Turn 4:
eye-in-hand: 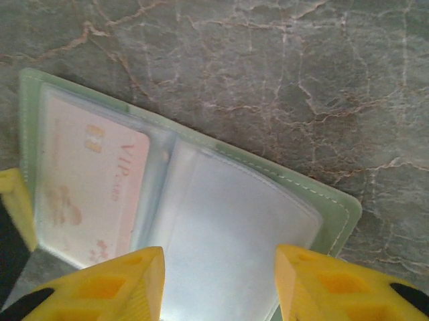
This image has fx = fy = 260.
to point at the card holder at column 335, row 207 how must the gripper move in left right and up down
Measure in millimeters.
Slide 44 mm right and 13 mm up.
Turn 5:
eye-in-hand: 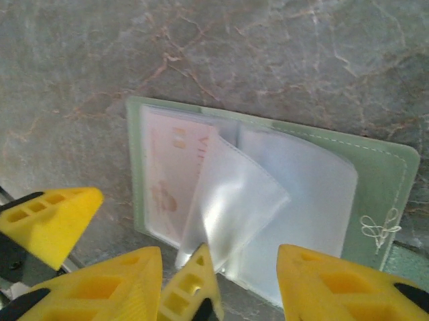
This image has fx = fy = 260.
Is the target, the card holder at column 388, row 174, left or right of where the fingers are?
The card holder at column 388, row 174? right.
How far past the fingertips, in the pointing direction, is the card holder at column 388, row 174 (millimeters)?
Something like 21 mm.
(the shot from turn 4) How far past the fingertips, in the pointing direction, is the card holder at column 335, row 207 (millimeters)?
The card holder at column 335, row 207: 12 mm.
